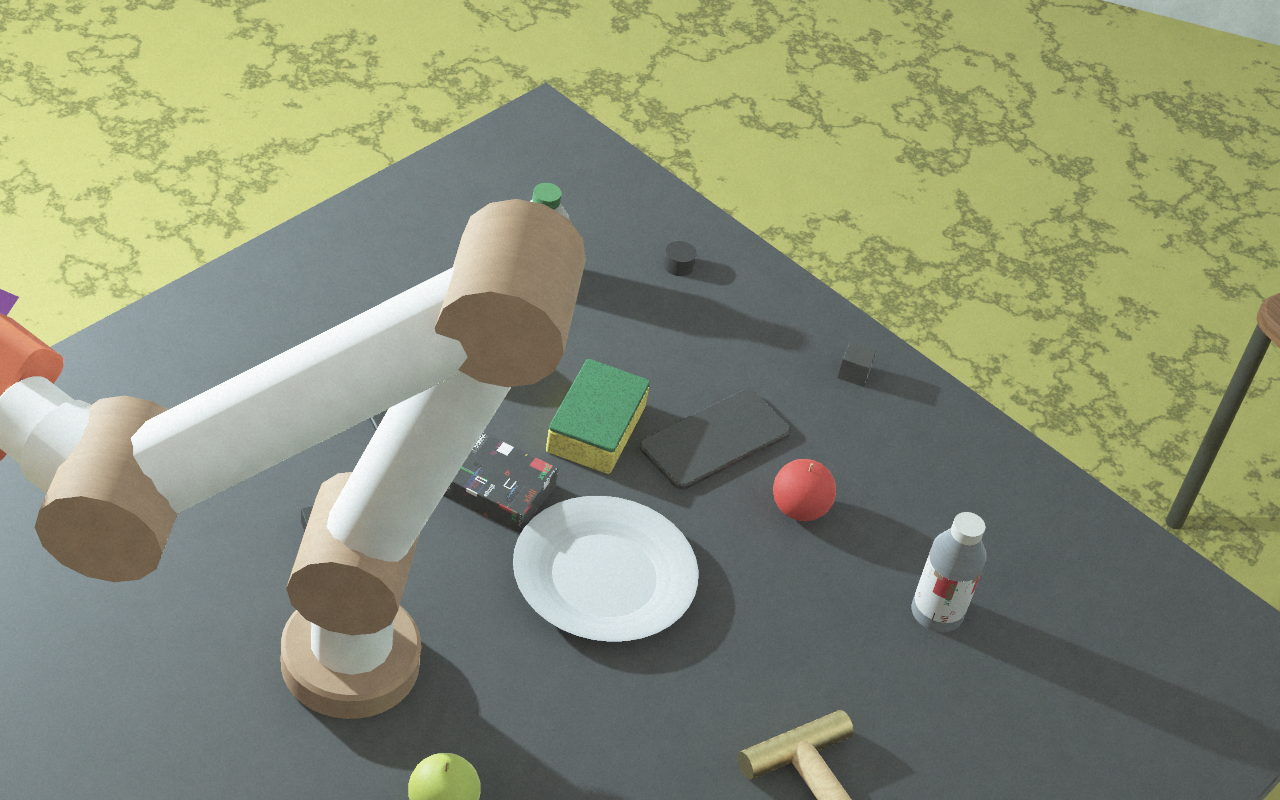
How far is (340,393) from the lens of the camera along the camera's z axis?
5.285 ft

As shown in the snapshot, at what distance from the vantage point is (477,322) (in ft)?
5.215

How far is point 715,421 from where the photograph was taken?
7.416 feet

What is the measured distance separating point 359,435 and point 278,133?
64.77 inches

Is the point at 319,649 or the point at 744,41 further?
the point at 744,41

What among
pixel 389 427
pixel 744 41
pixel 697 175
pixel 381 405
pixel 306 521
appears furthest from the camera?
pixel 744 41

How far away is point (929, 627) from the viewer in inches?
83.22

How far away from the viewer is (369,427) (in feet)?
7.229

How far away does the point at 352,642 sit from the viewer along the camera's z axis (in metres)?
1.914

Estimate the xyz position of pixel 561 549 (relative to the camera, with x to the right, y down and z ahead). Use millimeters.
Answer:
(-77, 146, 2120)

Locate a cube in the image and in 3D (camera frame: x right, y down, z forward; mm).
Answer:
(856,364), at (232, -38, 2317)

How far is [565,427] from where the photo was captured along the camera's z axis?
2185mm

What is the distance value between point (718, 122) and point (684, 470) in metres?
1.792

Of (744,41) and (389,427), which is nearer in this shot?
(389,427)

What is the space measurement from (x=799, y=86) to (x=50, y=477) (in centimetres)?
255.9

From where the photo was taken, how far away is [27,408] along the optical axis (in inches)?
65.45

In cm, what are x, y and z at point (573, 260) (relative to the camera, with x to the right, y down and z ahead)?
(-5.0, -10.5, 163.4)

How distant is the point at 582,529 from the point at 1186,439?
1.653m

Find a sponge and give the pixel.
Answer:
[597,416]
